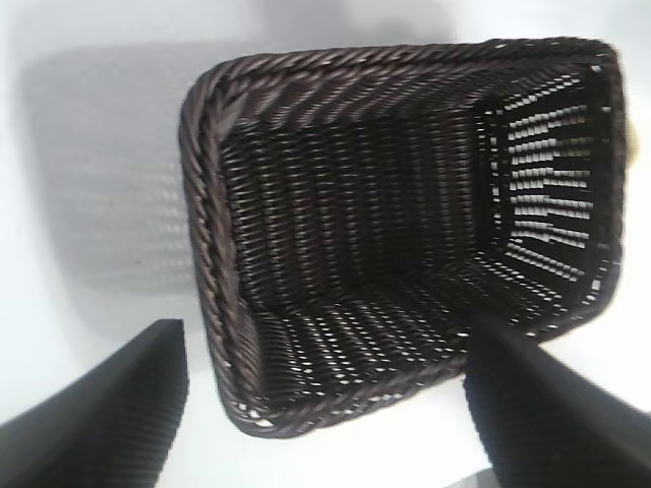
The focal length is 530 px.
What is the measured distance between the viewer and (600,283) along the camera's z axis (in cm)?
37.2

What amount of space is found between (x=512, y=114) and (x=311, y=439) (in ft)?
0.96

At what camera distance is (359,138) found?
0.38 m

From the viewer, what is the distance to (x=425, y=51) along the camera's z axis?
10.55 inches

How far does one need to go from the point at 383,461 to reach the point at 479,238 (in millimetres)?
203

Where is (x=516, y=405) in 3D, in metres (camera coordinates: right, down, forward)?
(0.036, 0.035, 0.104)

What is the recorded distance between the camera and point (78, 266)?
31.7 centimetres

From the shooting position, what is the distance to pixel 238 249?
0.35 meters

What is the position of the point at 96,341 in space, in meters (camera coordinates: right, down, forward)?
(-0.146, 0.069, 0.328)

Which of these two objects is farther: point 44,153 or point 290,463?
point 290,463

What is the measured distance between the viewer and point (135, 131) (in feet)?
1.05

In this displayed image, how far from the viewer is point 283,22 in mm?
353

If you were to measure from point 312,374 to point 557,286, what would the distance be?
20.4 centimetres

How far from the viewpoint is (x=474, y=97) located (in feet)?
1.28

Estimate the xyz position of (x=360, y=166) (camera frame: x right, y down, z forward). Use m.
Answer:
(0.021, -0.046, 0.380)

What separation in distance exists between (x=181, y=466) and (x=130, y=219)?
175 mm

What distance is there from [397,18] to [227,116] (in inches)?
7.63

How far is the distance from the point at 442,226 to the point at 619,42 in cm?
26.7

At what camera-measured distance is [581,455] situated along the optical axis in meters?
0.08
